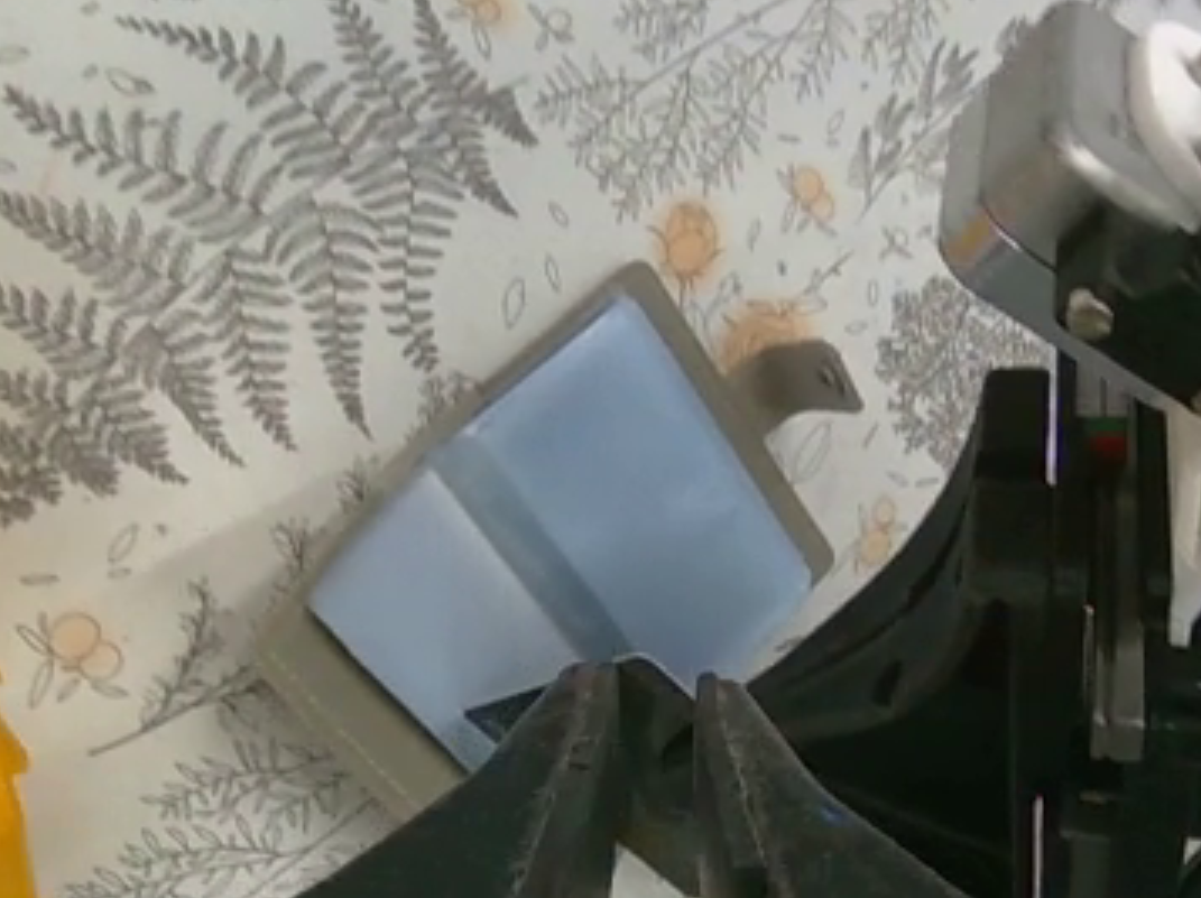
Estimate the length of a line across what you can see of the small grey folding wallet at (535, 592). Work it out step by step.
True size ≈ 16.1 cm
Edge pixels: (339, 756), (830, 347)
Size in the image = √((830 - 339)² + (756 - 347)²) = 639 px
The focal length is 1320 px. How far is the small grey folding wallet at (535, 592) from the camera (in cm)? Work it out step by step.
Distance = focal length · true size / size in the image = 1320 · 16.1 / 639 = 33.3 cm
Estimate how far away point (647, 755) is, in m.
0.278
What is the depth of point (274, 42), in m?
0.296
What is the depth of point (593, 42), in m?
0.339
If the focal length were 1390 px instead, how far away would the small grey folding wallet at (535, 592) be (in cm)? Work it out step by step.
Distance = focal length · true size / size in the image = 1390 · 16.1 / 639 = 35.0 cm
